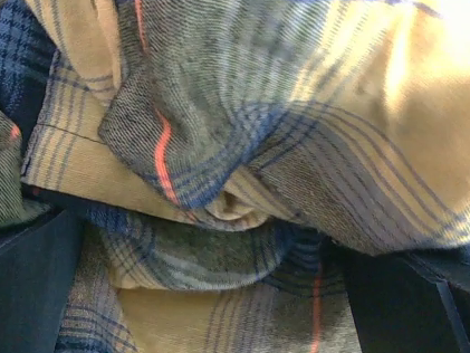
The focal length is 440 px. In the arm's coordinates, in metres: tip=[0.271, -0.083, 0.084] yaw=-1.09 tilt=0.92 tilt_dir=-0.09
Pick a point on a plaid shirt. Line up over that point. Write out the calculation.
Plaid shirt: pixel (230, 74)
Going straight down, the gripper lands at: (206, 213)
Offset right in the image ≈ -0.031 m (measured in the arm's xy plane; from this camera angle, the point appears right of the landing spot)
Offset up in the image ≈ 0.043 m
Image right, in the arm's axes = (cos(yaw), sin(yaw)) = (cos(-1.09), sin(-1.09)) = (0.462, -0.887)
Image up, in the arm's axes = (-sin(yaw), cos(yaw)) = (0.887, 0.462)
Move = offset right * image right + offset up * image up = -0.031 * (0.462, -0.887) + 0.043 * (0.887, 0.462) = (0.024, 0.047) m
Target = tip + move = (0.271, -0.083) + (0.024, 0.047) = (0.295, -0.036) m
Distance to move = sqrt(0.024^2 + 0.047^2) = 0.053 m
Lined up to begin with (within 0.02 m)? 0.053 >= 0.02, so no
